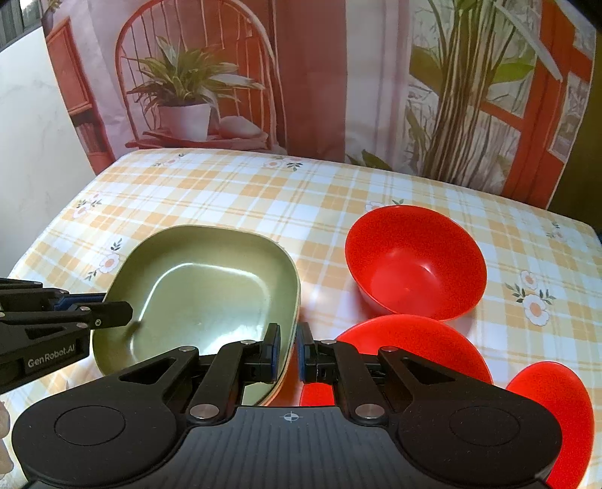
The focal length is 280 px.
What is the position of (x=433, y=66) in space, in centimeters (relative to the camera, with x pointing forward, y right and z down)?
(28.8, 20.6, -28.1)

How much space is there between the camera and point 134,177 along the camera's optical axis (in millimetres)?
422

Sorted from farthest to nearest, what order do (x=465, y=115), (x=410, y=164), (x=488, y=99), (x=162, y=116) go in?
(x=162, y=116)
(x=410, y=164)
(x=465, y=115)
(x=488, y=99)

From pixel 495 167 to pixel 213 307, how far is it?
45.5 centimetres

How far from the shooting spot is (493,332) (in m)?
0.201

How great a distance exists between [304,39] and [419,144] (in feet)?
0.814

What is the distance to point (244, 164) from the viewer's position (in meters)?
0.408

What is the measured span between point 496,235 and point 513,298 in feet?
0.309

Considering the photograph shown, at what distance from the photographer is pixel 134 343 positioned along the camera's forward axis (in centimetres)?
18.1

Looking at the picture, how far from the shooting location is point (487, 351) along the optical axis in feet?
0.624

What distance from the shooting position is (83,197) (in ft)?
1.338

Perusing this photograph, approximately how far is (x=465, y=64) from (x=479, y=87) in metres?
0.040

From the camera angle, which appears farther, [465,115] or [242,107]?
[242,107]

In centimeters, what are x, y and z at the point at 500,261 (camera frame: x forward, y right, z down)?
(25.0, 23.8, -0.2)

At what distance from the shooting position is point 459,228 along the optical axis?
21.5 centimetres

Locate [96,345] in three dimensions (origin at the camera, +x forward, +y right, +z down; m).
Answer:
(0.151, -0.130, 0.055)

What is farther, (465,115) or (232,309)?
(465,115)

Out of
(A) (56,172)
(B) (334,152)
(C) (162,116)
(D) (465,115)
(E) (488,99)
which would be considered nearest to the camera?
(E) (488,99)

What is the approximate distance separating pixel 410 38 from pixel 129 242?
471 millimetres

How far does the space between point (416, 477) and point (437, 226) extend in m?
0.234

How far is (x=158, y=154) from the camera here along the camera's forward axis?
1.570 feet

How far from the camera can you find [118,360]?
6.45 inches
